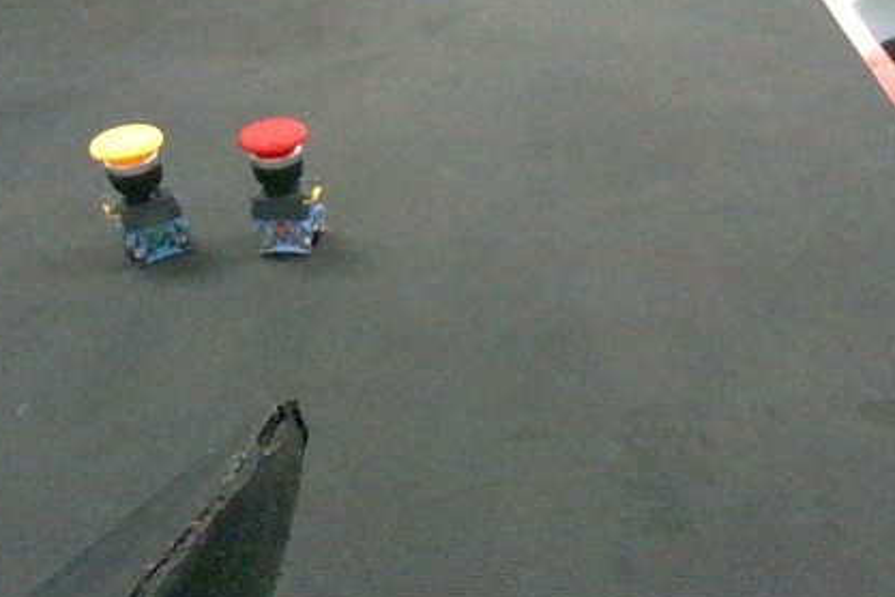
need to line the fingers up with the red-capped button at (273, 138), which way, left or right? Looks like left.
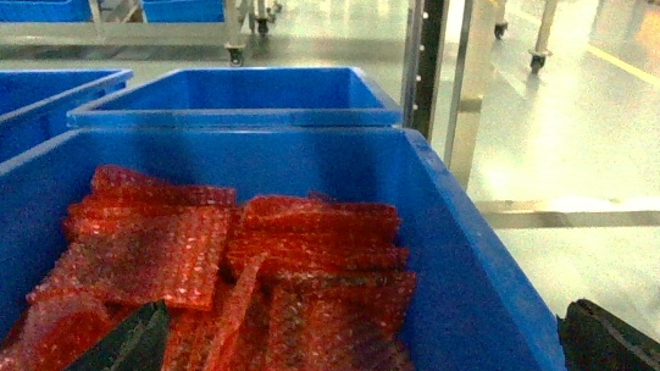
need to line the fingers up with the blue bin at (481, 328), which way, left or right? Looks like right.
